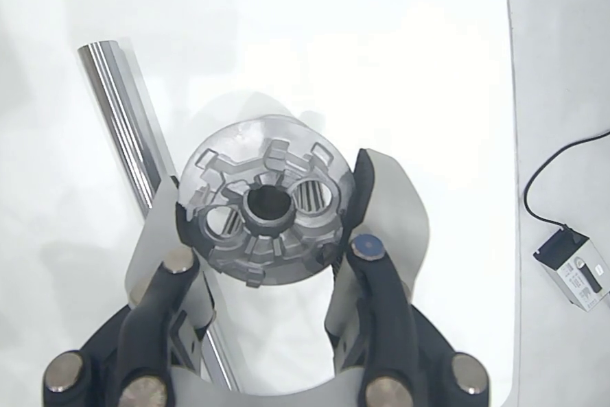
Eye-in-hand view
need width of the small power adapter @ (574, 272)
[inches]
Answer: 5.3
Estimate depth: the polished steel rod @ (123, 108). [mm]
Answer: 140
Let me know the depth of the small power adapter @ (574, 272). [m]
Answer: 0.830
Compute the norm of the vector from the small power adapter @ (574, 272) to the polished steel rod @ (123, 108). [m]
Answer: 1.125
